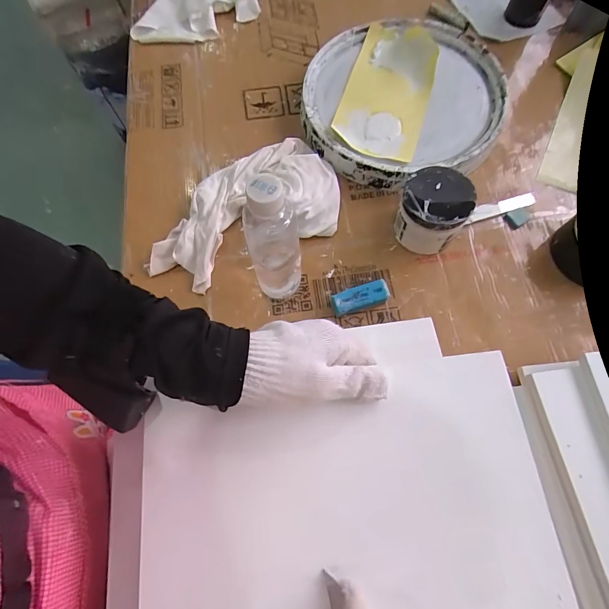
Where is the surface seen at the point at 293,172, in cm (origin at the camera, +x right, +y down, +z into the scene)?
(-1.4, -17.2, 48.0)

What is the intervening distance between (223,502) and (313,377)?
116 millimetres

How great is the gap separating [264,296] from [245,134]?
294 millimetres

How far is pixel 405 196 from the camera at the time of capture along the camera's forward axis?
424mm

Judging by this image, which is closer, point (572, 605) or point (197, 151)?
point (572, 605)

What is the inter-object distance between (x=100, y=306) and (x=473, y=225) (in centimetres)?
44.6

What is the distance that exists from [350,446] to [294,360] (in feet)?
0.28

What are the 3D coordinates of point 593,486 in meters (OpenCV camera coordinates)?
(0.264, 0.167, 0.336)

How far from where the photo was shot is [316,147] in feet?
1.71

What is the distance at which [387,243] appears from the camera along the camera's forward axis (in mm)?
485

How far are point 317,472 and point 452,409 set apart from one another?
114 mm

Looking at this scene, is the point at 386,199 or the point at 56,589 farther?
the point at 386,199

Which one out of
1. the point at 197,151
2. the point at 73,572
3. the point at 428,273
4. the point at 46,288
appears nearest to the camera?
the point at 46,288

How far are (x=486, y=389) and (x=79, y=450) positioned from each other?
364 mm

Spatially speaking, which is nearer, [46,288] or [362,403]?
[46,288]

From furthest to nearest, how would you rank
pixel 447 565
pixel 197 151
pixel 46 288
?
1. pixel 197 151
2. pixel 447 565
3. pixel 46 288

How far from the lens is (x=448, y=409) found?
28.2cm

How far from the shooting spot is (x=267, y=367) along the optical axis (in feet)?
0.82

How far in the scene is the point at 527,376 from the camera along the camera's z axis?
0.39 metres

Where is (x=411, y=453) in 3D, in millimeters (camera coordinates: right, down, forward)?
(80, 112, 277)

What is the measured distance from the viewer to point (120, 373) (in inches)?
9.93

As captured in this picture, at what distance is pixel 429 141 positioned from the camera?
49.5 cm

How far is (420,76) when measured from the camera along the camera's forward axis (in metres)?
0.52
